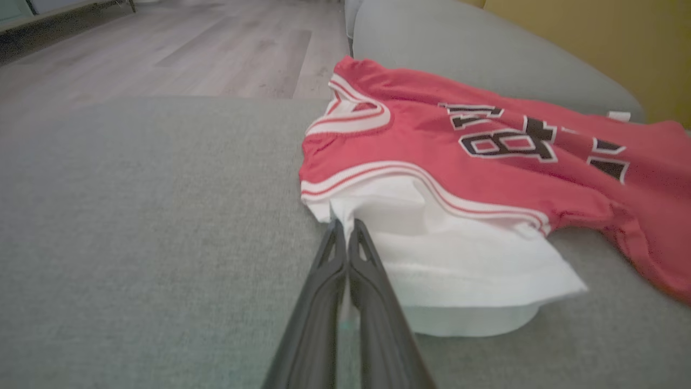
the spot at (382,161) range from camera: 177 mm.
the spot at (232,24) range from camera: 1917 mm.
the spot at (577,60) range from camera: 626 mm.
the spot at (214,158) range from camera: 201 mm.
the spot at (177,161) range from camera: 197 mm.
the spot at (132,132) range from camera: 230 mm.
